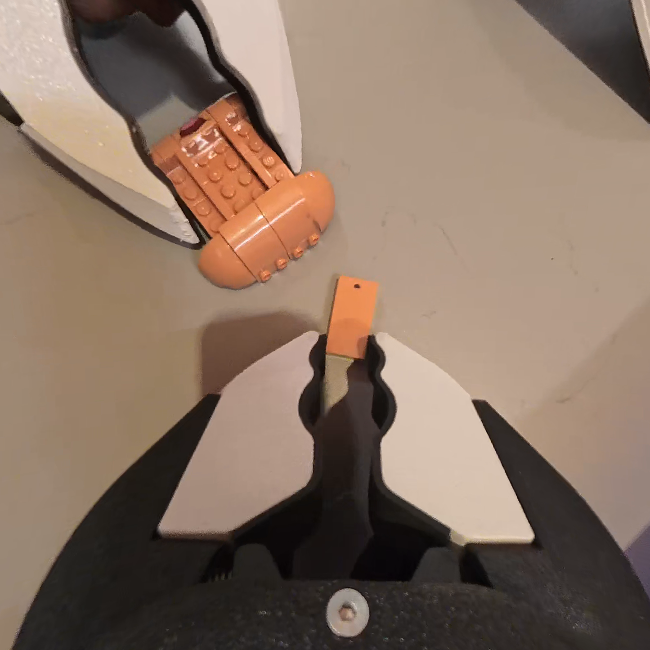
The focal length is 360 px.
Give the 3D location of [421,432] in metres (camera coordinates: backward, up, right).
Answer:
(-0.081, -0.026, 0.023)

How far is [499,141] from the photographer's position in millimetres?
167

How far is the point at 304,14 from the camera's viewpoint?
185 millimetres

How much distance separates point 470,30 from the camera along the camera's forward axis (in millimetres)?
181

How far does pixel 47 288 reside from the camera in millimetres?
157

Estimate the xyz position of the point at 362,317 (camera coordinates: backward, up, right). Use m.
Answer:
(-0.144, 0.002, 0.016)

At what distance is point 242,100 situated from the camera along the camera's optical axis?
5.63 inches

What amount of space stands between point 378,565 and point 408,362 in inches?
3.21

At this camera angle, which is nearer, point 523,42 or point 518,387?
point 518,387

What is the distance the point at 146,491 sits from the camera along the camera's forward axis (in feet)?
0.23

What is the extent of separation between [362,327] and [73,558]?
10.8 centimetres

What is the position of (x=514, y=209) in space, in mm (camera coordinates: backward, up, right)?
(-159, 49, 84)

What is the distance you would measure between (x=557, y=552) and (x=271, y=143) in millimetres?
147

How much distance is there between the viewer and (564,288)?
15.0 cm

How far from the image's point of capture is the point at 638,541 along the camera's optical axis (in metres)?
0.12

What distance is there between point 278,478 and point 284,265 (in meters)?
0.09

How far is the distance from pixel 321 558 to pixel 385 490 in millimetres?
84

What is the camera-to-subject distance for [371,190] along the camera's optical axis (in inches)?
6.43
